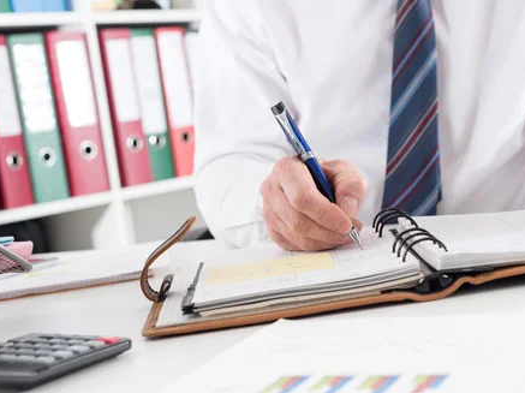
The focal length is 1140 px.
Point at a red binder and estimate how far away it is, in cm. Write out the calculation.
Pixel: (77, 112)
Endpoints: (63, 31), (90, 192)
Apparent size = sqrt((90 - 63)^2 + (192 - 31)^2) = 163 px
Actual size ≈ 31.0 cm
Depth = focal length * actual size / apparent size = 1140 * 31.0 / 163 = 216.8 cm
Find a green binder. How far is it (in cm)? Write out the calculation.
Pixel: (39, 117)
Endpoints: (24, 34), (53, 200)
Apparent size = sqrt((53 - 24)^2 + (200 - 34)^2) = 169 px
Actual size ≈ 31.0 cm
Depth = focal length * actual size / apparent size = 1140 * 31.0 / 169 = 209.1 cm
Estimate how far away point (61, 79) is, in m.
2.132
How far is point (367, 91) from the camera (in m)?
1.664
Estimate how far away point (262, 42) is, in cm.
170.6
